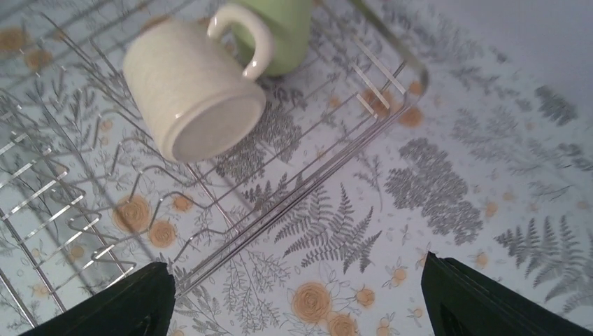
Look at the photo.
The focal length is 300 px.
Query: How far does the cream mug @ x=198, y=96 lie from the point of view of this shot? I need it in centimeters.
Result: 21.6cm.
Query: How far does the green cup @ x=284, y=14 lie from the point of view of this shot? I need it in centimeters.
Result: 25.3cm.
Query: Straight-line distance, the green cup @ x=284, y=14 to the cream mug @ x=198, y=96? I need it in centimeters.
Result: 10.5cm.
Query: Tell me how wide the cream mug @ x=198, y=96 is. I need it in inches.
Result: 4.5in.
